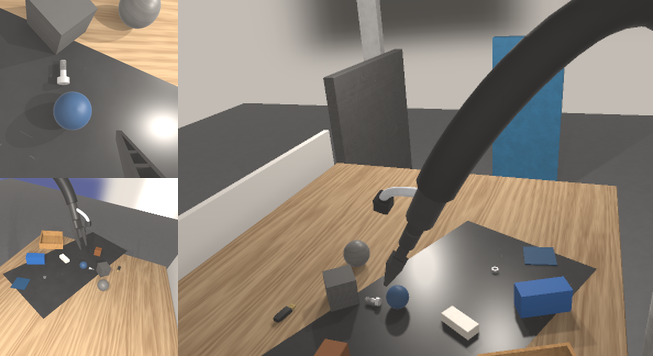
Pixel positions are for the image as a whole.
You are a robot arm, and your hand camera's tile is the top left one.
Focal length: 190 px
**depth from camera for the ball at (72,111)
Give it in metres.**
0.189

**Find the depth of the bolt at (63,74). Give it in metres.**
0.225

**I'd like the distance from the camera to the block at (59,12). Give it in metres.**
0.191

